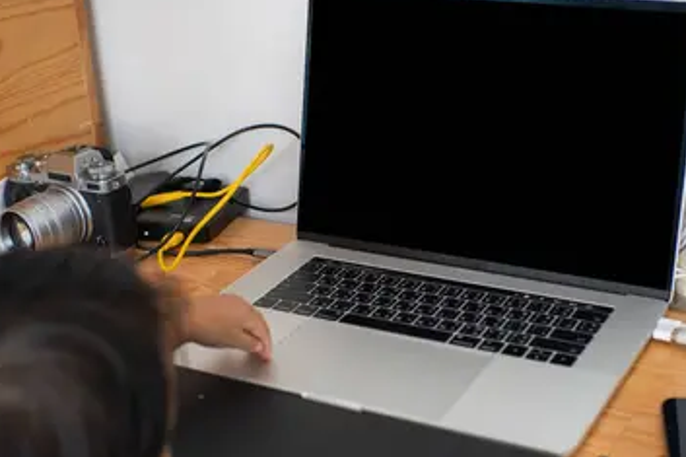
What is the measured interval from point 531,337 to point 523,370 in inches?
2.1

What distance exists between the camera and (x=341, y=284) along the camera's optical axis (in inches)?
41.3

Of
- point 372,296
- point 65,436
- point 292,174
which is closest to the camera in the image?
point 65,436

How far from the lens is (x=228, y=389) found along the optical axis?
0.89 metres

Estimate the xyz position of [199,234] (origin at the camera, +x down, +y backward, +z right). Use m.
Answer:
(0.01, -1.20, -0.15)

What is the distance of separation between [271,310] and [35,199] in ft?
0.94

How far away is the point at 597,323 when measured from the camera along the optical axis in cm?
95

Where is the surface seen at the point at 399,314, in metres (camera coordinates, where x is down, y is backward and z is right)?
(0.08, -0.99, 0.05)

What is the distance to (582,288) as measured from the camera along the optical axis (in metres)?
1.01

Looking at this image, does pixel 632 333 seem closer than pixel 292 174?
Yes

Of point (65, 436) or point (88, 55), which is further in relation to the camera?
point (88, 55)

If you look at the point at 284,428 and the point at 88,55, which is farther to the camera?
the point at 88,55

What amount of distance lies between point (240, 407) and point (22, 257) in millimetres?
271

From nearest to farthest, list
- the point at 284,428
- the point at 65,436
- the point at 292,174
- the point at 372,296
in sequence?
the point at 65,436 < the point at 284,428 < the point at 372,296 < the point at 292,174

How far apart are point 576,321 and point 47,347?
1.70ft

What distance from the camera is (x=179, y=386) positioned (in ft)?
2.95

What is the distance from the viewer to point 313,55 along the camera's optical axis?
3.63 ft

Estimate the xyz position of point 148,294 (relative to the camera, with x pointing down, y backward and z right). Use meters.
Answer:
(0.04, -0.67, -0.11)

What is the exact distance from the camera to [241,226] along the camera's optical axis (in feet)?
4.09

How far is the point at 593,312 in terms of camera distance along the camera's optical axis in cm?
97

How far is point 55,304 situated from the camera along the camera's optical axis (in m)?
0.61

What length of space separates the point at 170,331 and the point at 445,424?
24cm

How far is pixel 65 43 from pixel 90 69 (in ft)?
0.15
